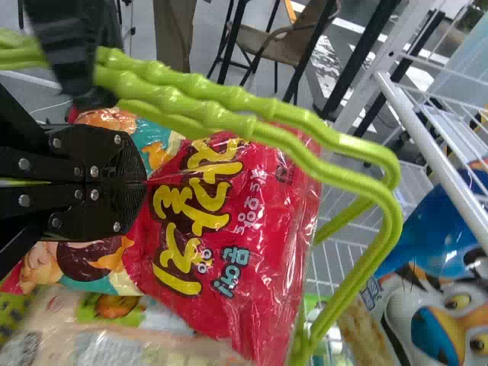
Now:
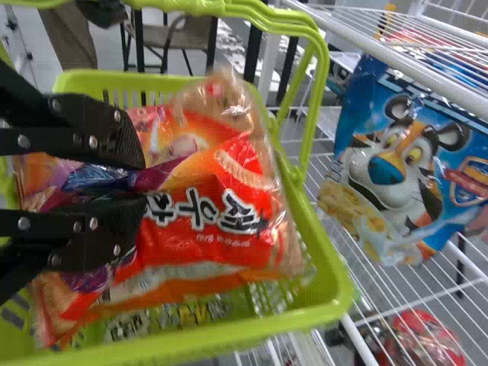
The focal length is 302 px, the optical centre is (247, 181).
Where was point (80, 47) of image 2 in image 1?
[178, 34]
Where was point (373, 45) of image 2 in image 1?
[475, 213]
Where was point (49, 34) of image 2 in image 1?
[155, 16]
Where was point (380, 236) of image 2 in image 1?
out of view
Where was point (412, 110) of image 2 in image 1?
out of view
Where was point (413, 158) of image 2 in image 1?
[484, 348]
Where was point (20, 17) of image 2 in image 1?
out of view
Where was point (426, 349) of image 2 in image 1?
out of view
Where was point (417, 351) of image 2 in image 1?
out of view
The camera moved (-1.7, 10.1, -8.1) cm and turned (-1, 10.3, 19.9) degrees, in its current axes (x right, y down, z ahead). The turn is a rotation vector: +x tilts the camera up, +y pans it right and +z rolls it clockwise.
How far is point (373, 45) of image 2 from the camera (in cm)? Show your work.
In image 1: (475, 213)
Lens distortion: small
With the camera's turn undone = (475, 213) rotated by (1, -10.3, -19.9) degrees = (397, 142)
Parallax in y = 142 - 45 = 97 px
Pixels from centre = 142 - 181 = -39 px
Depth = (focal length * move down - pixels from centre * move ahead) / parallax = (302 * 10.1 - (-39) * (-8.1)) / 97 = (3050.2 - 315.9) / 97 = 2734.3 / 97 = 28.2 cm
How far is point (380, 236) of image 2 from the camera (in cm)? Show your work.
In image 1: out of view, so can't triangulate
Depth ~ 41.8 cm
